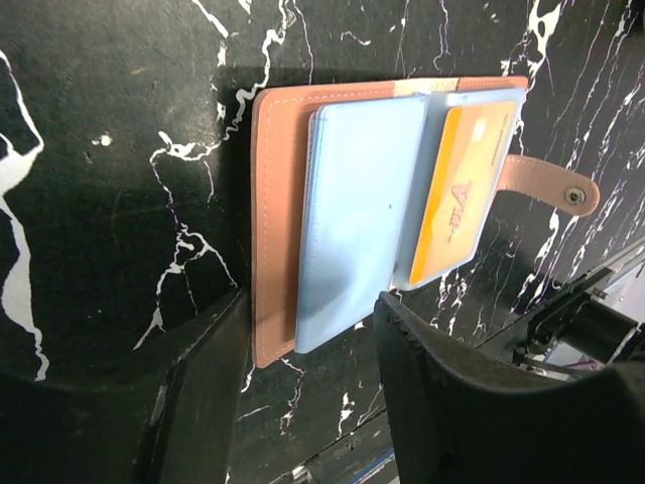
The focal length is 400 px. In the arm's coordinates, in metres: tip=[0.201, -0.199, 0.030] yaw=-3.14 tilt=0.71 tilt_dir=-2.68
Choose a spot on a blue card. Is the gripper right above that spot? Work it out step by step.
Blue card: pixel (358, 222)
Where the gripper would land: (310, 295)
Offset right in the image ≈ 0.021 m
Offset up in the image ≈ 0.025 m
Image right, in the arm's axes = (cos(yaw), sin(yaw)) = (cos(-3.14), sin(-3.14)) = (-1.000, -0.002)
Image up, in the arm's axes = (-sin(yaw), cos(yaw)) = (0.002, -1.000)
Move = offset right * image right + offset up * image up = 0.021 * (-1.000, -0.002) + 0.025 * (0.002, -1.000) = (-0.021, -0.025) m
Goal = tip + move = (0.201, -0.199) + (-0.021, -0.025) = (0.180, -0.224) m
Length of the move = sqrt((-0.021)^2 + (-0.025)^2) = 0.033 m
Lined up (within 0.02 m)? 0.033 >= 0.02, so no
